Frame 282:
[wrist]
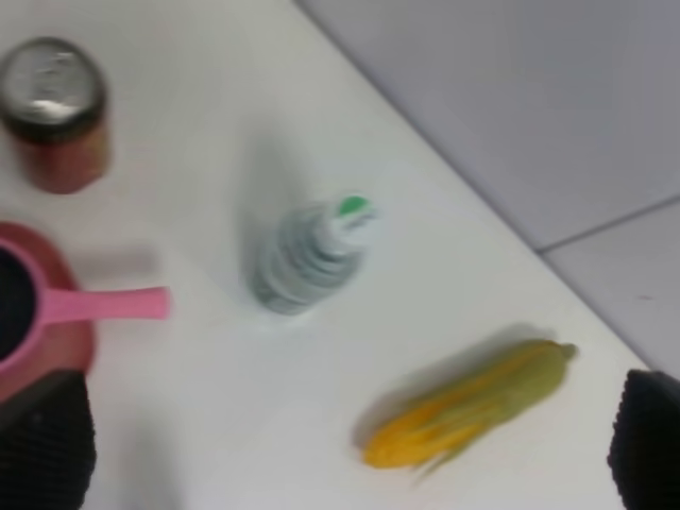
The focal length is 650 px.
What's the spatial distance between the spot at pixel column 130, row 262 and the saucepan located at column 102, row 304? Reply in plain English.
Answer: Somewhere around 11.4 centimeters.
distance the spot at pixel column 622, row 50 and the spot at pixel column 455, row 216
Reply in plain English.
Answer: Around 22.1 centimeters.
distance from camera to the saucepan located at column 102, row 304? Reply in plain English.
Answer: Maybe 36.4 centimeters.
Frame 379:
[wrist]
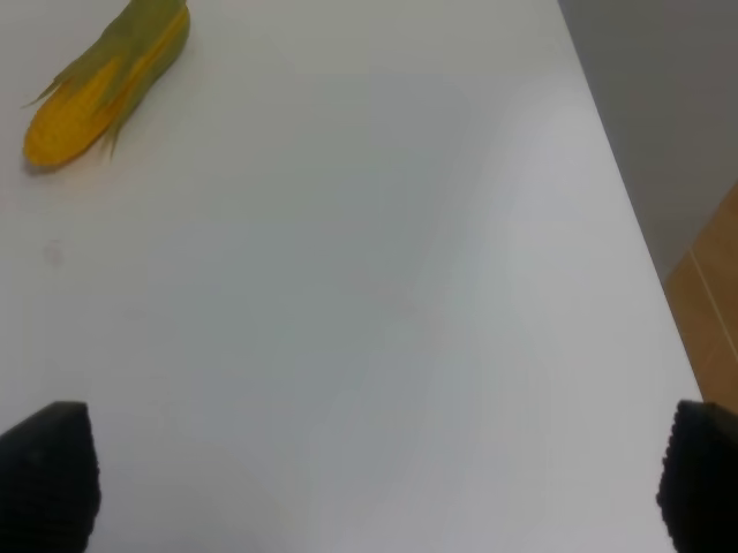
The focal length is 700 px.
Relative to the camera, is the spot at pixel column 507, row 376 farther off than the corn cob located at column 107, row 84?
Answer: Nope.
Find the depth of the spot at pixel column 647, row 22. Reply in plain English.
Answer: It's roughly 80.3 centimeters from the lens.
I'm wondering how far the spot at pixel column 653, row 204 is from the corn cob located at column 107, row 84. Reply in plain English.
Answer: It comes to 89.2 centimeters.
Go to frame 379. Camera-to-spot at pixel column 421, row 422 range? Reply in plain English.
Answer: Roughly 39.3 centimeters.
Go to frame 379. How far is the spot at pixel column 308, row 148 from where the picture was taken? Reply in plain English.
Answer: The depth is 51.7 centimeters.
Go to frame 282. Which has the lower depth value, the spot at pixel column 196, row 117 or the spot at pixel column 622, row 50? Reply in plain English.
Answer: The spot at pixel column 622, row 50 is closer to the camera.
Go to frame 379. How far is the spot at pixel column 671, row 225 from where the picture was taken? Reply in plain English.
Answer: 117.4 centimeters from the camera.
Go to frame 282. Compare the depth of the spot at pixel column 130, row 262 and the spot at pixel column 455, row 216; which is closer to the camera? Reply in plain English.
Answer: The spot at pixel column 130, row 262 is the nearer one.
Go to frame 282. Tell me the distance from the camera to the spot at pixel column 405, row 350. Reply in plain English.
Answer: 52.0 centimeters.
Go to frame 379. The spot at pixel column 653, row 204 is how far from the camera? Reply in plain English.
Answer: The depth is 111.8 centimeters.
